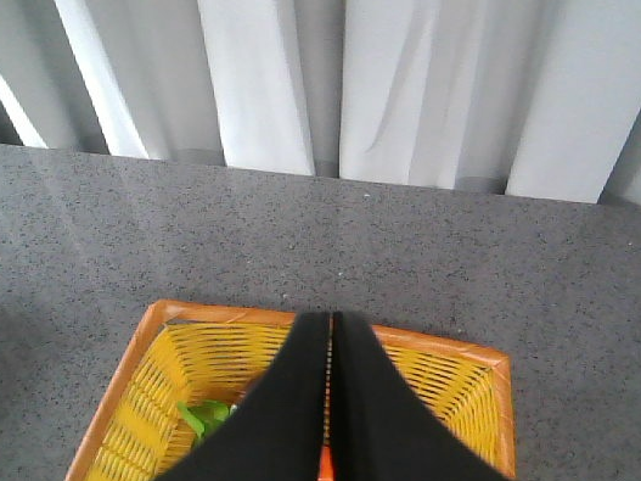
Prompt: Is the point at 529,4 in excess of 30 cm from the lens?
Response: Yep.

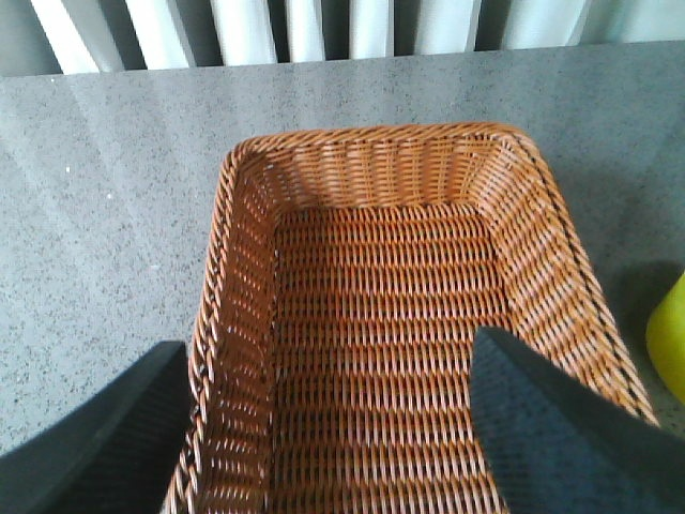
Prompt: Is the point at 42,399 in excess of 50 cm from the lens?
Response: Nope.

